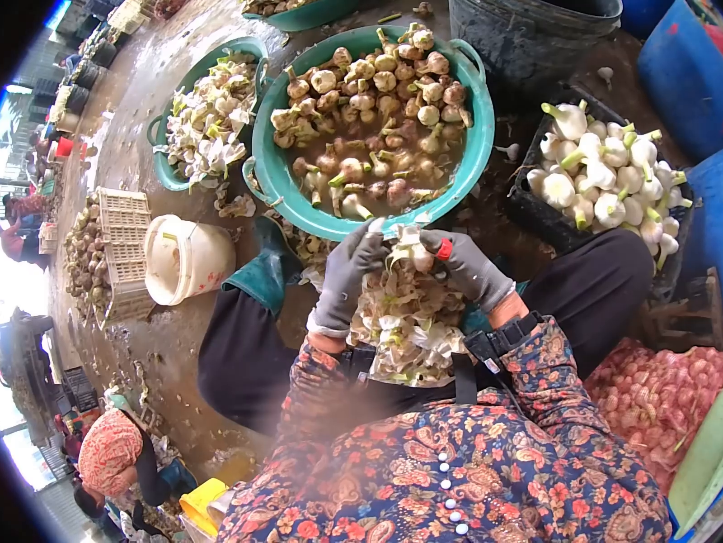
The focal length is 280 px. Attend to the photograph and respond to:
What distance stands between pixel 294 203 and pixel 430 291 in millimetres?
365

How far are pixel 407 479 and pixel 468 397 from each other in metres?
0.186

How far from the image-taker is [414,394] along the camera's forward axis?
1.381ft

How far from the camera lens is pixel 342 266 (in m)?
0.340

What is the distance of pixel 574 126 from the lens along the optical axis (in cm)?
34.4

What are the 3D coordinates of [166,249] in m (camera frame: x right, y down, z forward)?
(-0.630, -0.070, 0.726)

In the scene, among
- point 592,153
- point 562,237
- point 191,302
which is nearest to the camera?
point 592,153

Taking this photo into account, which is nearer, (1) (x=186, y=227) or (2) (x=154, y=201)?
(1) (x=186, y=227)

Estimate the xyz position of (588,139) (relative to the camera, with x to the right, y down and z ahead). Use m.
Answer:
(0.401, -0.244, 0.332)

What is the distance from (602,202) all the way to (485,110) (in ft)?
0.944

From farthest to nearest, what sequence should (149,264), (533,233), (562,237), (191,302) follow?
1. (191,302)
2. (149,264)
3. (533,233)
4. (562,237)

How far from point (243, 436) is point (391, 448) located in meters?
1.003

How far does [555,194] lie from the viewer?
0.380 m

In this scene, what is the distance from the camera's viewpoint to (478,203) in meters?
0.606

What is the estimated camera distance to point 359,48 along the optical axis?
1.745ft

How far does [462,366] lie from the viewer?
395mm

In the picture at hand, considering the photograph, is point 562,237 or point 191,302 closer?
point 562,237

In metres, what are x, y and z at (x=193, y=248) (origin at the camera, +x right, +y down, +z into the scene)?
(-0.455, -0.063, 0.647)

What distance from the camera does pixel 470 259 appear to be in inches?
12.96

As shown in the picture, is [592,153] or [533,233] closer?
[592,153]

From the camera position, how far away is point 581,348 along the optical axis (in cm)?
27.5

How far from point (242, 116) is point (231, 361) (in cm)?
57.1

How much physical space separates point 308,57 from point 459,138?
1.448 ft
